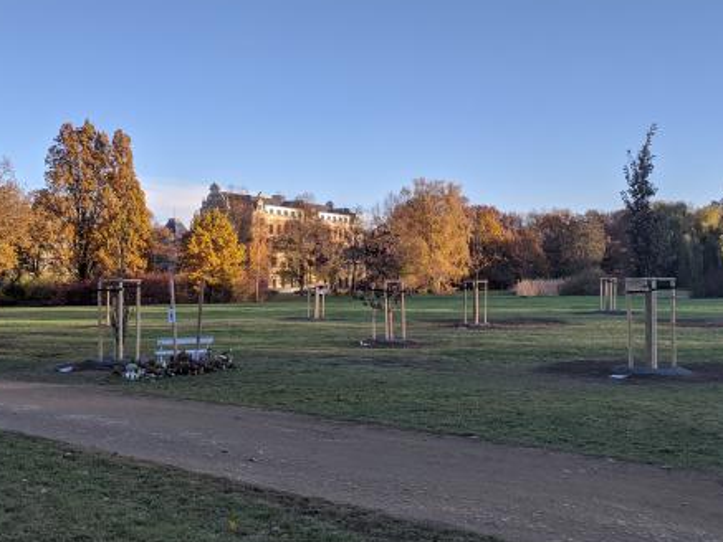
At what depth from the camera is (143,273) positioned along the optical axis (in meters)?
65.9

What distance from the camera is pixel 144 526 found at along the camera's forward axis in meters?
6.13

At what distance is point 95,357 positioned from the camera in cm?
1961

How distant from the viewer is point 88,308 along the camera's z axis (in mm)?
55458

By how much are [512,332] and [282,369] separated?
11188mm

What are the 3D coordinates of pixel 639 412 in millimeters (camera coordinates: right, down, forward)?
(3828, 1951, 11455)

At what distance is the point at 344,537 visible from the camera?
5.87m

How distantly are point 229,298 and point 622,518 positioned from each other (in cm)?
6096

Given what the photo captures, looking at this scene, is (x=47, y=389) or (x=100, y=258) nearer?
(x=47, y=389)

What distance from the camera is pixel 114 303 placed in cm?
1844

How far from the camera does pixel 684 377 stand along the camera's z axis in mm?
14981

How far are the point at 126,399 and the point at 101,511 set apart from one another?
24.1ft

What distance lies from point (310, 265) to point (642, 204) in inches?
2395

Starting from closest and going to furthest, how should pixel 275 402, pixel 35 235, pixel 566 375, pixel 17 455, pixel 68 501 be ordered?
pixel 68 501 < pixel 17 455 < pixel 275 402 < pixel 566 375 < pixel 35 235

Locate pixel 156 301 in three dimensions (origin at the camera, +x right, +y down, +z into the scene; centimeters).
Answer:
(-1542, 228, 6500)

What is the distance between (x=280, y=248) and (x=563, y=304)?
3346cm

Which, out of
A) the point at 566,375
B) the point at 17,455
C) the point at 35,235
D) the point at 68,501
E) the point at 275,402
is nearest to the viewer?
the point at 68,501

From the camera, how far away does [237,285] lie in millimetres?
65603

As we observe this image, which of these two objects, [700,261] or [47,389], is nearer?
[47,389]

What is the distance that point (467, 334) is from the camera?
2607cm

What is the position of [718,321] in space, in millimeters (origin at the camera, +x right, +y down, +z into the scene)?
(13396, 1906, 30862)

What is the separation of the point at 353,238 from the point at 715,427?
63.4m

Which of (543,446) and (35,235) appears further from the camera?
(35,235)
